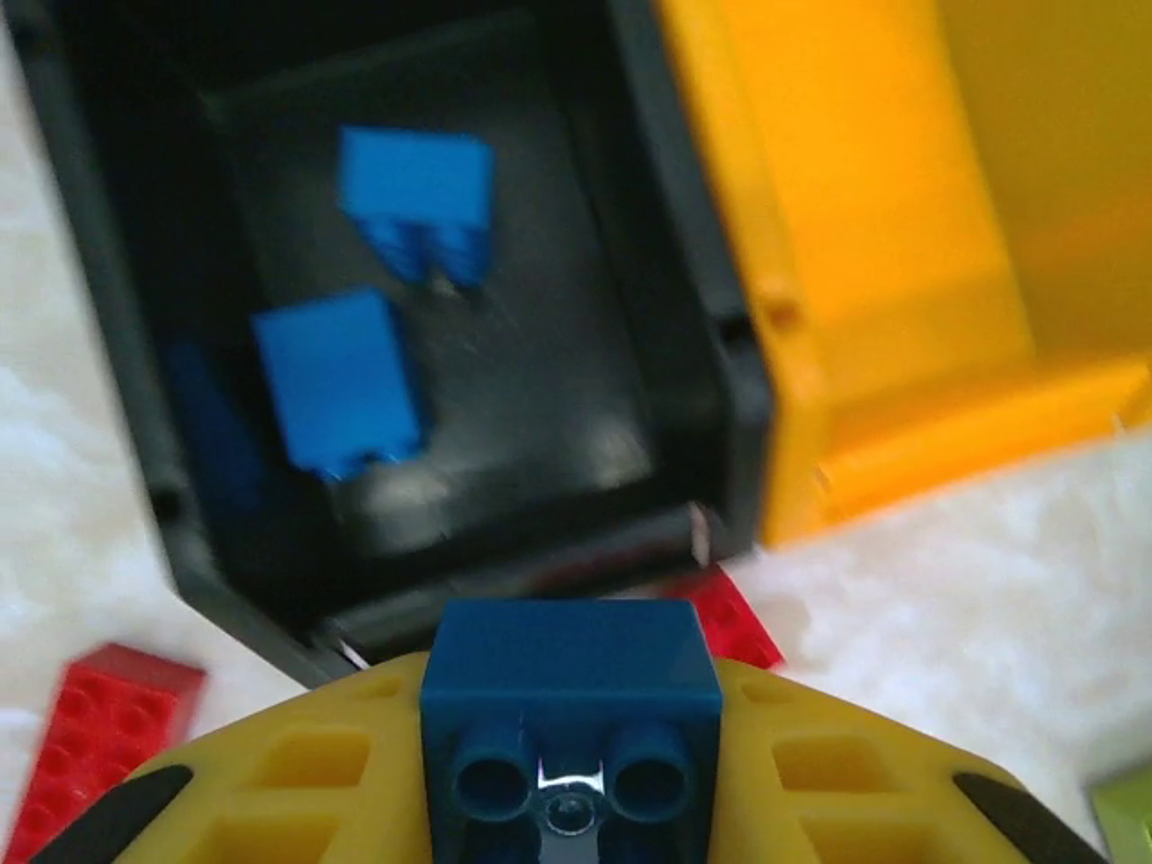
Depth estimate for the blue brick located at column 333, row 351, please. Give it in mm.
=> approximately 175mm
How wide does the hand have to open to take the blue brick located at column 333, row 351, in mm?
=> approximately 34mm
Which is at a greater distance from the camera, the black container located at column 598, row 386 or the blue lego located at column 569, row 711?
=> the black container
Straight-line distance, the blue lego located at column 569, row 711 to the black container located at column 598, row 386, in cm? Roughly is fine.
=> approximately 15cm
